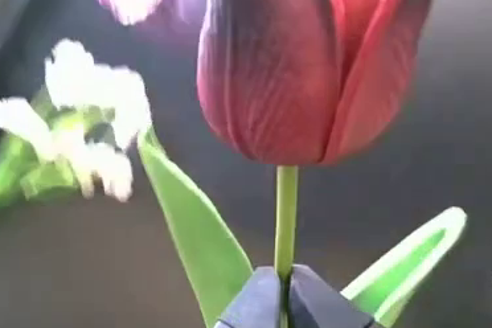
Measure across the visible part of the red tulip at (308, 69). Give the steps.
Actual size ~ 4.3 cm
Opposite edges: (199, 69), (411, 69)
Size in the image = 411 - 199 = 212 px
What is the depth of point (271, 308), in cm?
7.9
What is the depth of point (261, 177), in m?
0.308
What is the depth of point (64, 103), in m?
0.418
